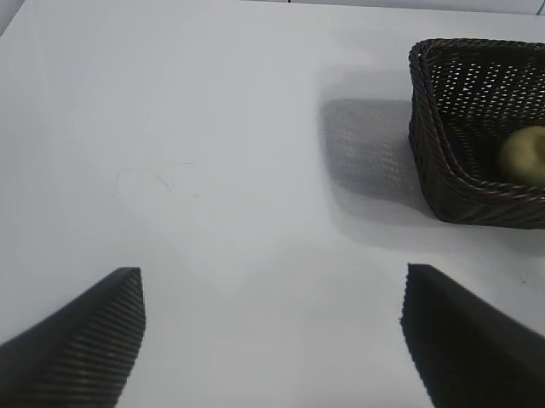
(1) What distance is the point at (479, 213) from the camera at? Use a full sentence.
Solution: The estimated depth of the point at (479, 213) from the camera is 399 mm.
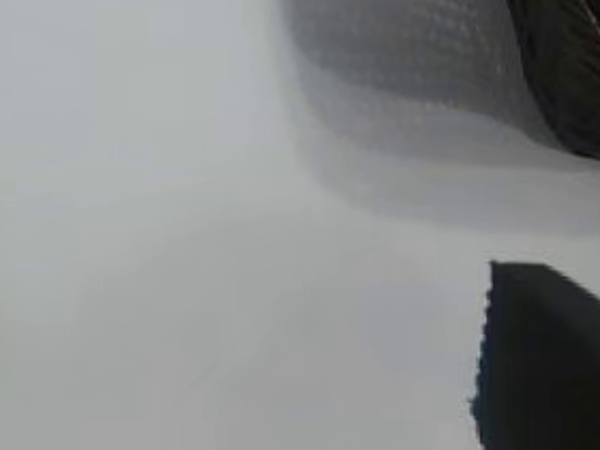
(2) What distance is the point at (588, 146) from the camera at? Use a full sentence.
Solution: The estimated depth of the point at (588, 146) from the camera is 442 mm.
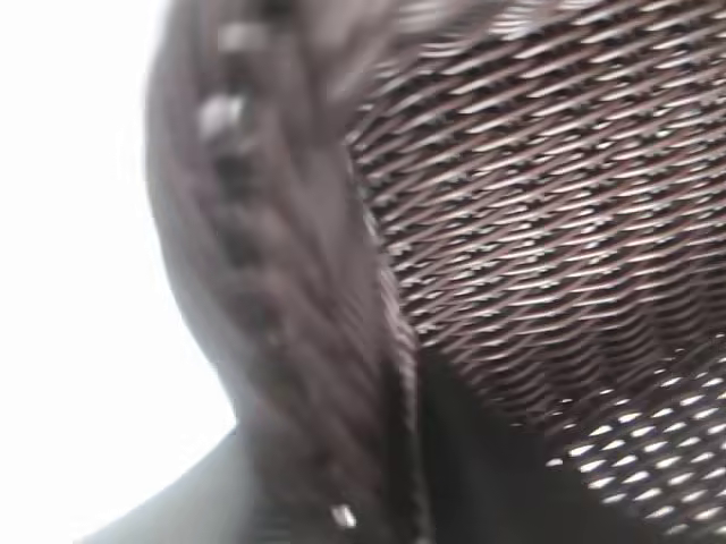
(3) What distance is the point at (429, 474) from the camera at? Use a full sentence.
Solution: The estimated depth of the point at (429, 474) from the camera is 106 mm.
